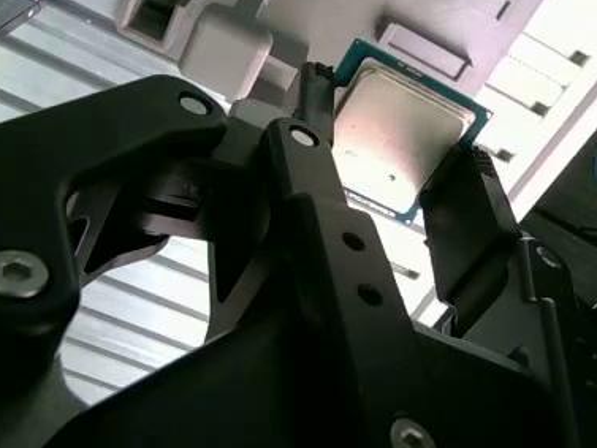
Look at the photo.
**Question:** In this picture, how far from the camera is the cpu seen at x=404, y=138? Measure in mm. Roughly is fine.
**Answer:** 150 mm

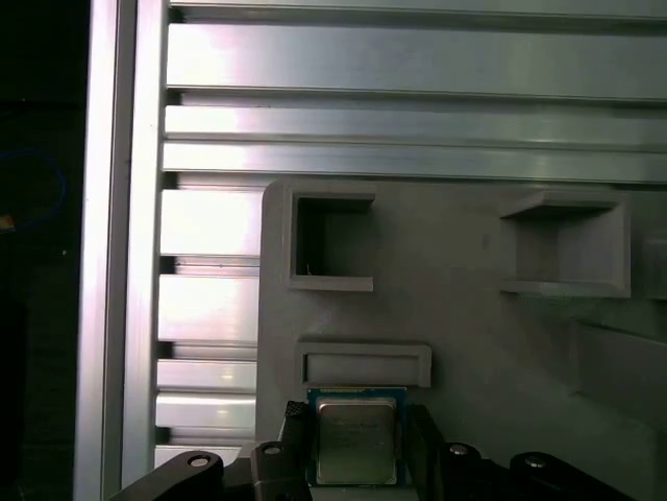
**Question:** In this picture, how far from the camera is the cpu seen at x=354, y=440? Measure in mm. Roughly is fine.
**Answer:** 147 mm

